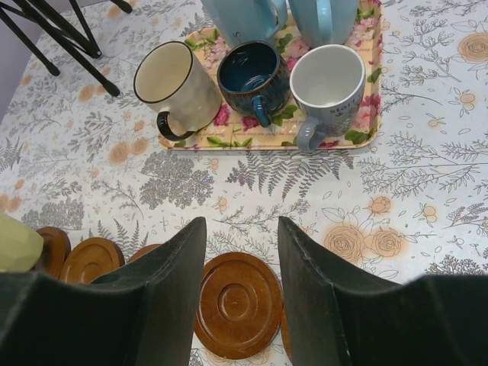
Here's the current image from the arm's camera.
the grey-blue cup seen at column 328, row 79 or the coaster seen at column 95, row 257 closer to fingers the grey-blue cup
Can you tell how far the light blue cup seen at column 242, row 20 is from the camera? No need to be exact. 0.36 m
